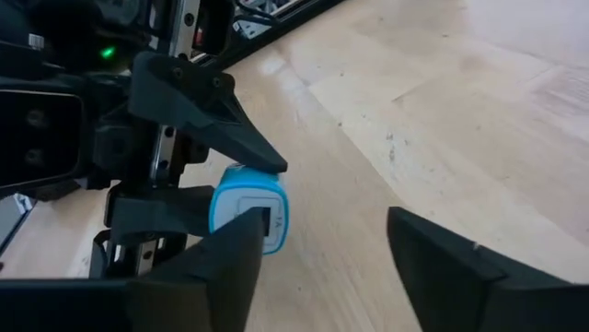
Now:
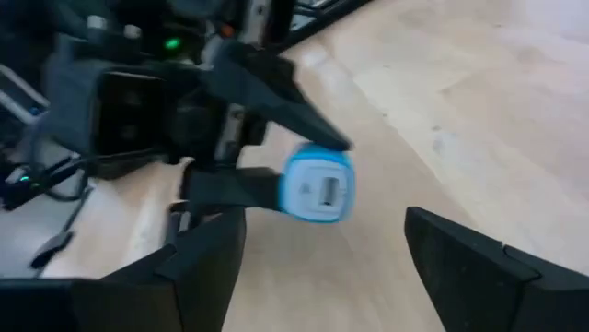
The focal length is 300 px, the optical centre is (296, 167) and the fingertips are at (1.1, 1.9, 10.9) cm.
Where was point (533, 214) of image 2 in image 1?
[484, 221]
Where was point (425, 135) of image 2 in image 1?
[379, 144]
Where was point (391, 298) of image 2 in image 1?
[348, 315]
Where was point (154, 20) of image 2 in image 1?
[84, 27]
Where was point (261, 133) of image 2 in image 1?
[204, 150]
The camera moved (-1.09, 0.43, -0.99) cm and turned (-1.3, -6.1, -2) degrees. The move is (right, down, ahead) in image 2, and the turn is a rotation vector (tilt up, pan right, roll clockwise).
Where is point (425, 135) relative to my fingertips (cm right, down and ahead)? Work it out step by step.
Same point in image 1: (379, 144)
Lens distortion: small
With the camera's turn undone = (379, 144) rotated by (1.3, 6.1, 2) degrees = (416, 140)
Parallax in x = 416 - 425 = -9 px, too small to triangulate
Depth by eye ≈ 22.0 cm
Right of the camera = (x - centre x) · depth / focal length = (425 - 296) · 22.0 / 300 = 9.5 cm
Down from the camera = (y - centre y) · depth / focal length = (135 - 167) · 22.0 / 300 = -2.3 cm
From the fingertips = (right, down, depth) - fingertips = (9.5, -2.3, 22.0) - (1.1, 1.9, 10.9) = (8.4, -4.2, 11.1) cm
Would closing now pinch that exact spot? no
